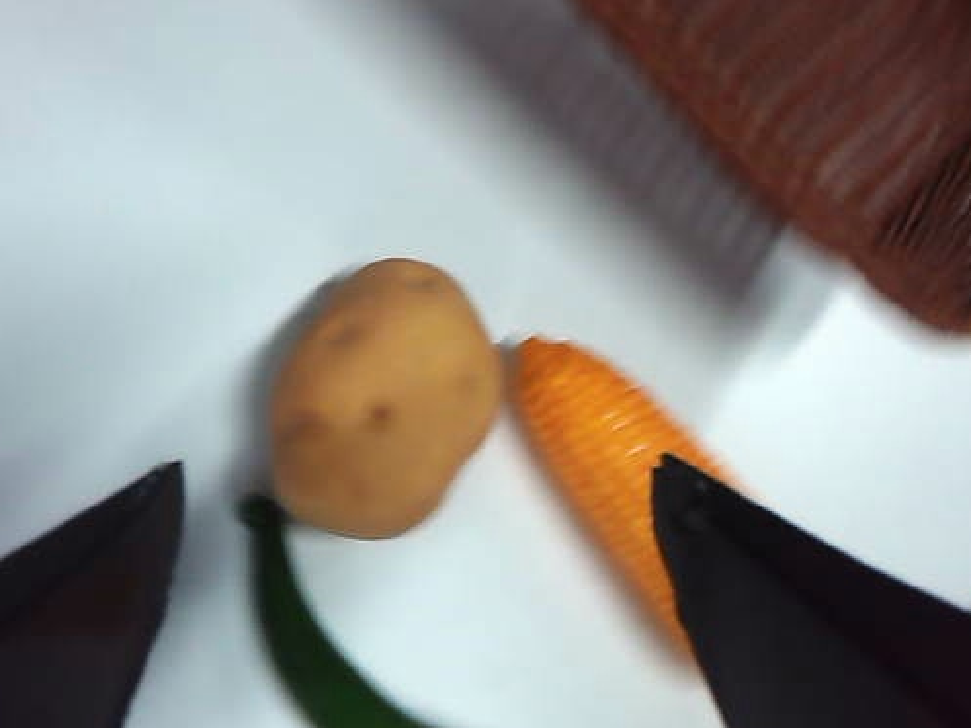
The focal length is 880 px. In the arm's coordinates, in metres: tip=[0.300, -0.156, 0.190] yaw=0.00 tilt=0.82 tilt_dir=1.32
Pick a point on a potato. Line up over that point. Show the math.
Potato: pixel (387, 395)
Where the gripper would land: (285, 612)
Offset right in the image: about 0.019 m
Offset up in the image: about 0.054 m
Image right, in the arm's axes = (cos(yaw), sin(yaw)) = (cos(0.00), sin(0.00)) = (1.000, 0.000)
Image up, in the arm's axes = (-sin(yaw), cos(yaw)) = (0.000, 1.000)
Move = offset right * image right + offset up * image up = 0.019 * (1.000, 0.000) + 0.054 * (0.000, 1.000) = (0.019, 0.054) m
Target = tip + move = (0.300, -0.156) + (0.019, 0.054) = (0.319, -0.102) m
Length of the move = sqrt(0.019^2 + 0.054^2) = 0.057 m
Already lined up (within 0.02 m)? 0.057 >= 0.02, so no
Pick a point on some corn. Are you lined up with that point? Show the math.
Corn: pixel (598, 434)
Where the gripper would land: (285, 612)
Offset right in the image: about 0.093 m
Offset up in the image: about 0.053 m
Image right, in the arm's axes = (cos(yaw), sin(yaw)) = (cos(0.00), sin(0.00)) = (1.000, 0.000)
Image up, in the arm's axes = (-sin(yaw), cos(yaw)) = (0.000, 1.000)
Move = offset right * image right + offset up * image up = 0.093 * (1.000, 0.000) + 0.053 * (0.000, 1.000) = (0.093, 0.053) m
Target = tip + move = (0.300, -0.156) + (0.093, 0.053) = (0.393, -0.103) m
Length of the move = sqrt(0.093^2 + 0.053^2) = 0.107 m
Lined up (within 0.02 m)? 0.107 >= 0.02, so no
